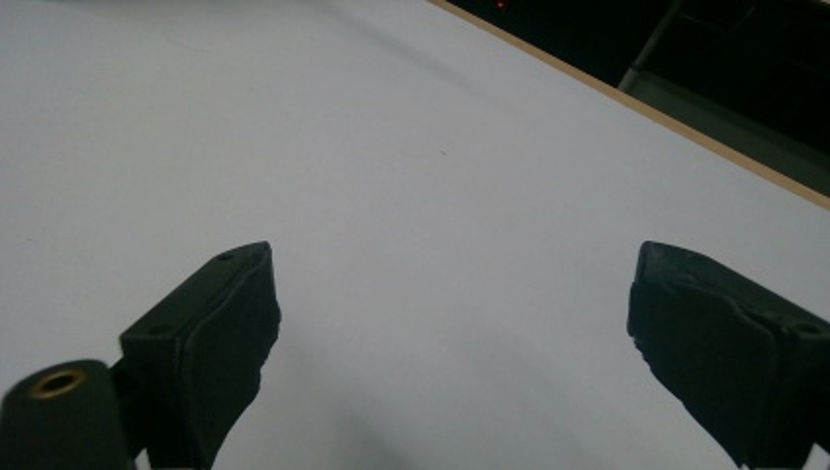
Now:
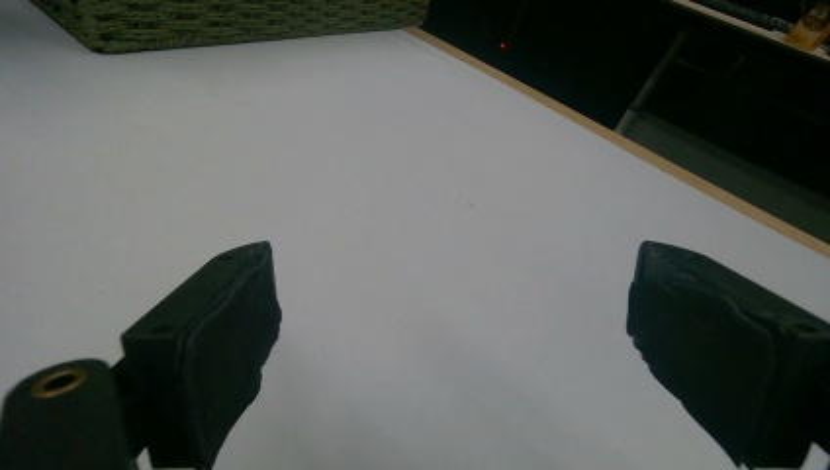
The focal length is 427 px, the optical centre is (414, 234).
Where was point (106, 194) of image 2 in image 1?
[43, 143]
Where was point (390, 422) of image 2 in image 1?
[342, 373]
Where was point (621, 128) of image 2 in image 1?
[624, 86]
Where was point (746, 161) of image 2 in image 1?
[751, 120]
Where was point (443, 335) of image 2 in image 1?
[407, 286]
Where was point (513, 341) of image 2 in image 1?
[483, 292]
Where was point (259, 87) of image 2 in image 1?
[222, 34]
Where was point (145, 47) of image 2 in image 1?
out of view
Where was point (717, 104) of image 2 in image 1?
[723, 61]
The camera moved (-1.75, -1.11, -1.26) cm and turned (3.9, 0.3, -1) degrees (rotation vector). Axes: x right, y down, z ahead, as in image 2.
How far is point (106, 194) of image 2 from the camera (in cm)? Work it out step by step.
Match in image 1: (43, 143)
Lens distortion: small
Without the rotation = (43, 143) rotated by (-3.9, -0.3, 1) degrees = (45, 166)
Disparity in x = 45 - 106 = -61 px
Pixels from centre = 45 - 414 = -369 px
Depth = (focal length × move right - pixels from centre × move ahead) / disparity = (427 × (-1.75) - (-369) × (-1.26)) / (-61) = (-747.25 - 464.94) / (-61) = -1212.19 / (-61) = 19.9 cm
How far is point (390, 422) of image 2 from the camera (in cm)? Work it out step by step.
Match in image 1: (342, 373)
Lens distortion: small
Without the rotation = (342, 373) rotated by (-3.9, -0.3, 1) degrees = (335, 405)
Disparity in x = 335 - 390 = -55 px
Pixels from centre = 335 - 414 = -79 px
Depth = (focal length × move right - pixels from centre × move ahead) / disparity = (427 × (-1.75) - (-79) × (-1.26)) / (-55) = (-747.25 - 99.54) / (-55) = -846.79 / (-55) = 15.4 cm
